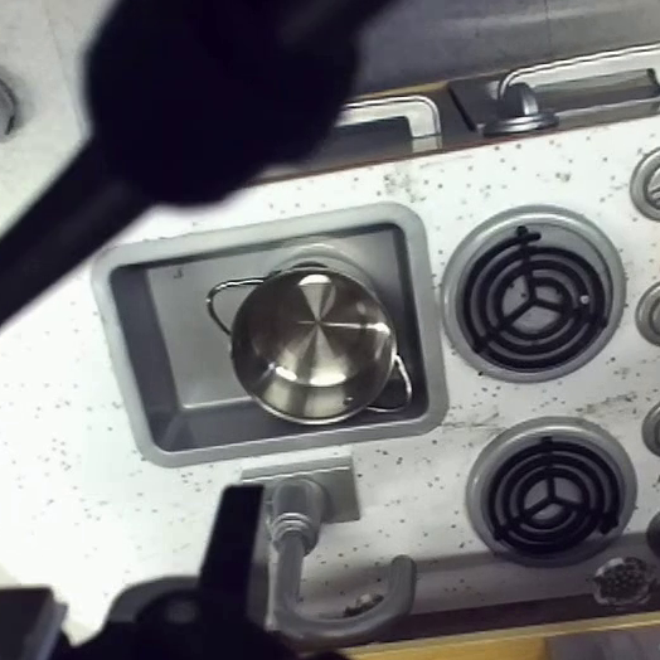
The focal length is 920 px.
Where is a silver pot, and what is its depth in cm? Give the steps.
Position in the image: (316, 359)
Edges: (233, 364), (392, 326)
Apparent size = √((392 − 233)² + (364 − 326)²) = 163 px
True size ≈ 13.1 cm
Depth = focal length × true size ÷ apparent size = 920 × 13.1 ÷ 163 = 73.9 cm
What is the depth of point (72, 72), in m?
1.20
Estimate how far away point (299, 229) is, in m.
0.67
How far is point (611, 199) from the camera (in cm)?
64.8
